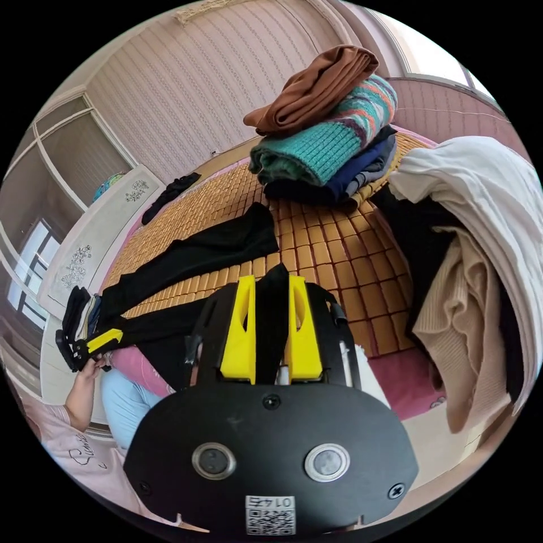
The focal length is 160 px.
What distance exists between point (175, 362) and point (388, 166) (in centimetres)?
55.5

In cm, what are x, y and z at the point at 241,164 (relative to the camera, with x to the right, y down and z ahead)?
(-15.0, -54.7, 64.9)

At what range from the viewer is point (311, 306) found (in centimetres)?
8.7

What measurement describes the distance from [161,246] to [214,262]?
39.2cm

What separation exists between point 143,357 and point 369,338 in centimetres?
40.3

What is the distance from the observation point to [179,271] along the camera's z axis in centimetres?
31.4

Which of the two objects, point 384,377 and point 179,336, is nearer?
point 384,377

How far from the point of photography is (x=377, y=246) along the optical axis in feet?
0.584

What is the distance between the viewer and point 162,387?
0.205 metres

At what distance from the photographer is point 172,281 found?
0.317 meters

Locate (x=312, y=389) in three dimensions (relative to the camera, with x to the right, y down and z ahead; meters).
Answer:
(0.014, 0.039, 0.047)

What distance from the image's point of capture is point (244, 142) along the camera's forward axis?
1175mm

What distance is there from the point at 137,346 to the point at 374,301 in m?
0.457

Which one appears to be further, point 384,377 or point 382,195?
point 382,195

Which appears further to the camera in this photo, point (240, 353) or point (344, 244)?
point (344, 244)

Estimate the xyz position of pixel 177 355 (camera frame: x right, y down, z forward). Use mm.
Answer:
(-153, 125, 211)

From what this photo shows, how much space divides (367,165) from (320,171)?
0.379 feet

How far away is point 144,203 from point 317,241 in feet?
6.143

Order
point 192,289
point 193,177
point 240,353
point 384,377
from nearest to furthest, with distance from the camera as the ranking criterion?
point 240,353 → point 384,377 → point 192,289 → point 193,177

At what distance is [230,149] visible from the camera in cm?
123.0

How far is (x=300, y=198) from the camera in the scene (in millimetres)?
275

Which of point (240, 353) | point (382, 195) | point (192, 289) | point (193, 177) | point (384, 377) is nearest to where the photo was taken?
point (240, 353)

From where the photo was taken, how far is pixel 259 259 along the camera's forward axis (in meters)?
0.249
